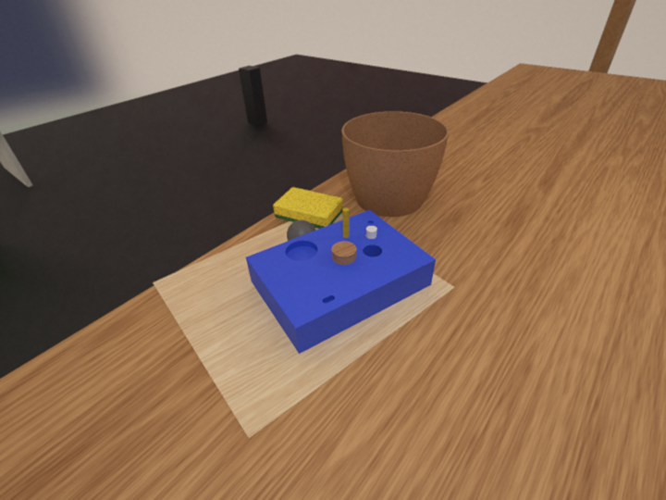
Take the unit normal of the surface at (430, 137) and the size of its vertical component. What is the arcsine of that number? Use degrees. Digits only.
5
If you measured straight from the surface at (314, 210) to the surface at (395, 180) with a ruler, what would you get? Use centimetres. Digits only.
12.9
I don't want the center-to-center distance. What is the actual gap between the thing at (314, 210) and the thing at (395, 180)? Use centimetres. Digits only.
2.4
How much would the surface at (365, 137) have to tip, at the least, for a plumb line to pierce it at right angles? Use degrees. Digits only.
83
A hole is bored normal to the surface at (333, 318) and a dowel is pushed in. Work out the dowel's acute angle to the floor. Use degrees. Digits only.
0
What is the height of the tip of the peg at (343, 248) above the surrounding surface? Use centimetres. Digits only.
1.3
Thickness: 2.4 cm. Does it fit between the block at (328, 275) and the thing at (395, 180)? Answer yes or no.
yes
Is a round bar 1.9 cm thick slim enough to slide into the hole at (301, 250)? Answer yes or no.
yes
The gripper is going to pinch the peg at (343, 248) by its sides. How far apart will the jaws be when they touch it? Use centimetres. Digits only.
3.0
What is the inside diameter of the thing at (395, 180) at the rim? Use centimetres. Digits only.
15.4
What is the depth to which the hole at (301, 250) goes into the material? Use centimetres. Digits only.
0.9
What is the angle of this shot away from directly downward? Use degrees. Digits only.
51
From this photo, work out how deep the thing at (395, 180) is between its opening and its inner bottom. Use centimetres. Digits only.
11.9
